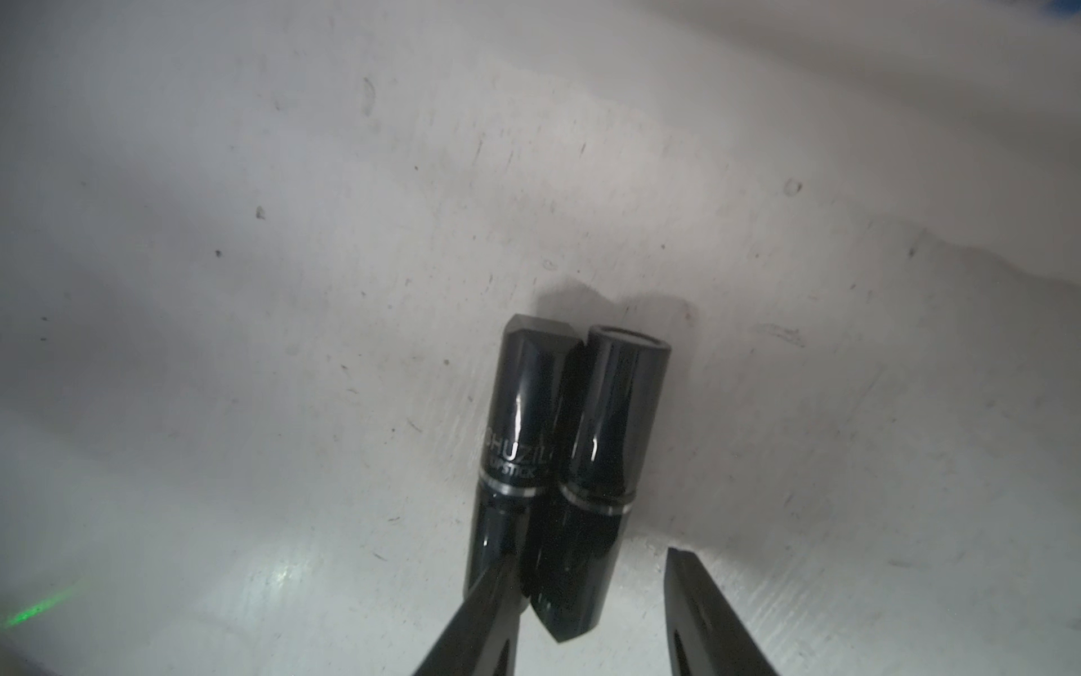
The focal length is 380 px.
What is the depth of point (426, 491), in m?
0.120
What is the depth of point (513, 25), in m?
0.093
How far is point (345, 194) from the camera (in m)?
0.108
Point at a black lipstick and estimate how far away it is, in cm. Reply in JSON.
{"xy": [625, 355], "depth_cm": 8.8}
